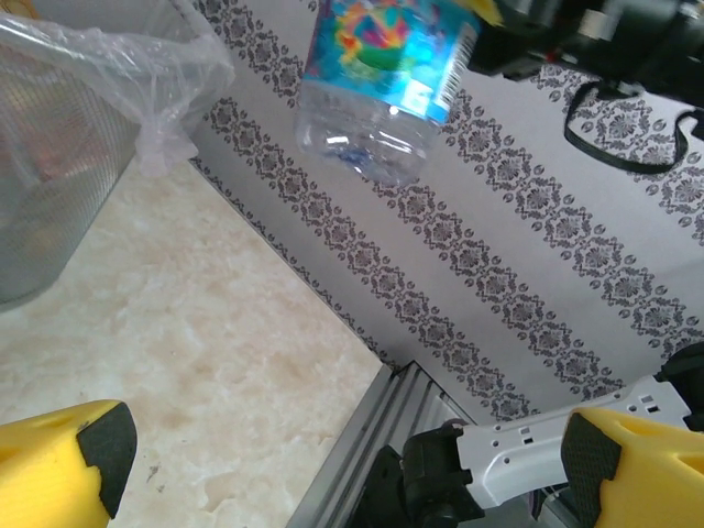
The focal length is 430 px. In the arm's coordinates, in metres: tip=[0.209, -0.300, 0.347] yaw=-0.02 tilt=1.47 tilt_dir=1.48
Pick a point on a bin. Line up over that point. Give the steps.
Bin: pixel (55, 165)
Going straight down, the gripper lands: below the image
Offset right in the image ≈ -0.137 m
Offset up in the image ≈ 0.199 m
Image right, in the arm's axes = (cos(yaw), sin(yaw)) = (cos(-0.02), sin(-0.02)) = (1.000, -0.020)
Image up, in the arm's axes = (-sin(yaw), cos(yaw)) = (0.020, 1.000)
Move = offset right * image right + offset up * image up = -0.137 * (1.000, -0.020) + 0.199 * (0.020, 1.000) = (-0.133, 0.202) m
New position = tip + move = (0.209, -0.300) + (-0.133, 0.202) = (0.076, -0.098) m
Distance to move = sqrt((-0.133)^2 + 0.202^2) = 0.242 m
Lined up already (within 0.02 m)? 0.242 >= 0.02, so no
